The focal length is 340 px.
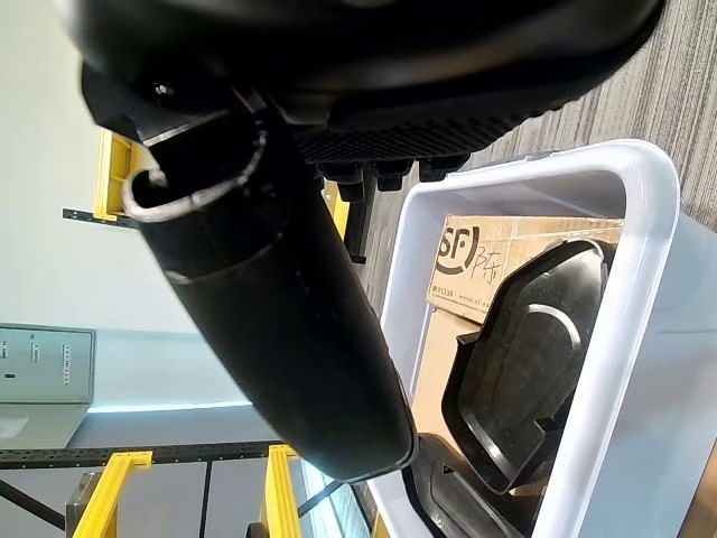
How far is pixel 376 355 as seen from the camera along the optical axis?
7.0 centimetres

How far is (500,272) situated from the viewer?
17.37 inches

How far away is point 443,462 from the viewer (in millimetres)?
489

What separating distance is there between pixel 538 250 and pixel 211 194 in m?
0.408

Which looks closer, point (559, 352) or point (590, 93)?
point (559, 352)

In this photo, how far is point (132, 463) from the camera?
86.5cm

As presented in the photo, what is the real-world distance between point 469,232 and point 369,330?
18.53 inches

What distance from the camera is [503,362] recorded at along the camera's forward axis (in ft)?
1.299

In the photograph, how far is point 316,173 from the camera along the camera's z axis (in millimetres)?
93

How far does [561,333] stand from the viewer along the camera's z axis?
34.2 cm

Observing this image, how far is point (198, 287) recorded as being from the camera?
54mm

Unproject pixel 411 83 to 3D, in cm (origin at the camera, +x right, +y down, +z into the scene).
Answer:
(0.8, -2.9, 5.0)

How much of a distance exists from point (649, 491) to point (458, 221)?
373 millimetres

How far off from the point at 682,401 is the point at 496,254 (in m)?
0.231

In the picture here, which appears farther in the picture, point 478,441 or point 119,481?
point 119,481

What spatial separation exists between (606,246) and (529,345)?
127mm

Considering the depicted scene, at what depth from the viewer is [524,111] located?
0.187 feet

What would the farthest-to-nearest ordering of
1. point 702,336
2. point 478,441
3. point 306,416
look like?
point 478,441
point 702,336
point 306,416

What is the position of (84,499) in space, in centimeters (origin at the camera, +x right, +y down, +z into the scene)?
(-61.2, 50.1, 76.6)

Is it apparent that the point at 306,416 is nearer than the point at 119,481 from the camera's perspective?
Yes

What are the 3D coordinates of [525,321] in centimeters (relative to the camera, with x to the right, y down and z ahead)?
(18.7, 4.7, 37.3)

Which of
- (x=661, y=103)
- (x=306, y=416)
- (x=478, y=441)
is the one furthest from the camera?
(x=661, y=103)

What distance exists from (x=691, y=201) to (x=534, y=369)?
503mm
